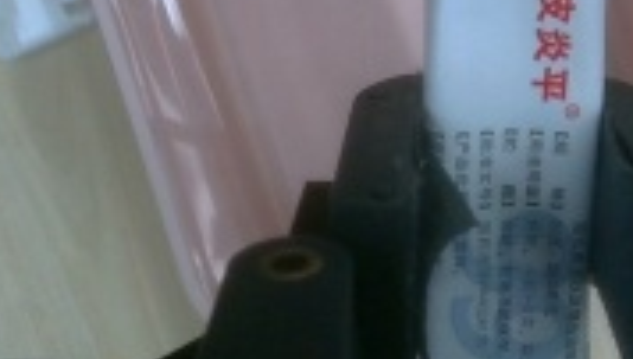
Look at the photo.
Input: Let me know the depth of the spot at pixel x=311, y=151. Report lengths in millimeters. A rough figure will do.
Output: 289 mm, roughly.
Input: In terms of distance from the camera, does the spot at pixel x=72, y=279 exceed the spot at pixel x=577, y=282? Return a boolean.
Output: True
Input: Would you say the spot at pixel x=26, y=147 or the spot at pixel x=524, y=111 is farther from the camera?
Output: The spot at pixel x=26, y=147 is the more distant one.
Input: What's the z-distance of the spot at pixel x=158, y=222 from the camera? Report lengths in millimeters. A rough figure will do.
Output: Approximately 296 mm.
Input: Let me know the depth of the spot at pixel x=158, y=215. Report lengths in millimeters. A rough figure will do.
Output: The camera is 296 mm from the spot at pixel x=158, y=215.
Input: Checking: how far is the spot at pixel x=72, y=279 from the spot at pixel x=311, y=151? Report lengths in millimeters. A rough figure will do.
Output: Approximately 96 mm.
